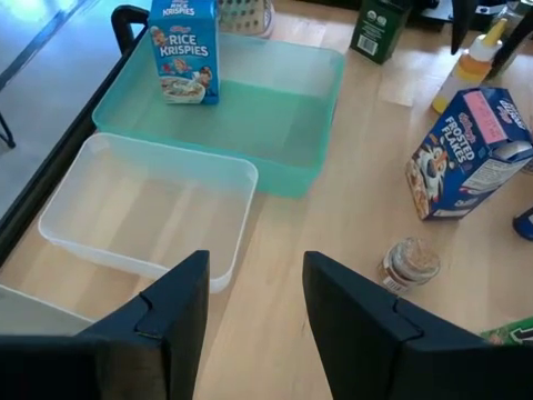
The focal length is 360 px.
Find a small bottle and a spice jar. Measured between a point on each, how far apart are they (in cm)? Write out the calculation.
Small bottle: at (474, 65), depth: about 39.4 cm
Spice jar: at (410, 266), depth: about 30.8 cm
Difference in the image plane: about 23.9 cm
Depth difference = 39.4 - 30.8 = 8.6 cm
Total distance = sqrt(difference in the image plane^2 + depth difference^2) = sqrt(23.9^2 + 8.6^2) = 25.4 cm
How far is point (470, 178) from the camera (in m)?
0.311
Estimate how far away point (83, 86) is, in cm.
175.2
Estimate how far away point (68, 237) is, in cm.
37.6
